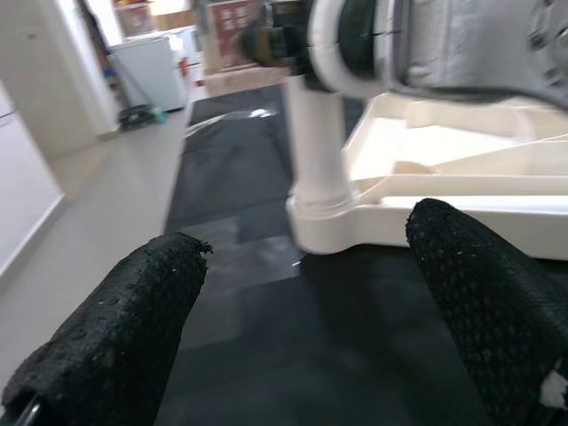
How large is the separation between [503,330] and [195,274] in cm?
6.9

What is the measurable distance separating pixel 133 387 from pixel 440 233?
0.232 ft

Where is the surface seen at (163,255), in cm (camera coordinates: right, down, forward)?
(-2.7, 0.9, 8.0)

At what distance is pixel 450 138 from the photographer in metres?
0.433

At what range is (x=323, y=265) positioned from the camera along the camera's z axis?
0.949ft

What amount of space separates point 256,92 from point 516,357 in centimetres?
78.1

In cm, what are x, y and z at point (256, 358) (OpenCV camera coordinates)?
(-1.7, 9.2, 22.8)

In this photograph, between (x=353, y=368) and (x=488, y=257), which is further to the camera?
(x=353, y=368)

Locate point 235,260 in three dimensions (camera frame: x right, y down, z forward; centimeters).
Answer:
(-4.2, 4.2, 31.3)

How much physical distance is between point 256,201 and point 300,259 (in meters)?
0.112

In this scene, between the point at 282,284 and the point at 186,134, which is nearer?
the point at 282,284

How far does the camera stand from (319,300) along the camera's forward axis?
0.850 ft

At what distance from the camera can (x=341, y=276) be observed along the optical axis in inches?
10.84

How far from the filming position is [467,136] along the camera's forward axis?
0.431 metres

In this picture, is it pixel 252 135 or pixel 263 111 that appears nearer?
pixel 252 135

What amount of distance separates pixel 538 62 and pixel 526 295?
0.293 feet

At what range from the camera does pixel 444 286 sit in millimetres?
82

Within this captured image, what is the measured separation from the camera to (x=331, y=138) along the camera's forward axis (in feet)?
0.820

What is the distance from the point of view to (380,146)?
0.430m

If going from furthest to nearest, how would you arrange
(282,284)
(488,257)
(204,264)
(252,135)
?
(252,135) > (282,284) > (204,264) > (488,257)

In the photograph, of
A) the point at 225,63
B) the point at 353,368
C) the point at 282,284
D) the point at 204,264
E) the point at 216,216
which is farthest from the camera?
the point at 225,63

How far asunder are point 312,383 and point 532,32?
191 mm

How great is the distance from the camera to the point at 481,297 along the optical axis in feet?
0.227
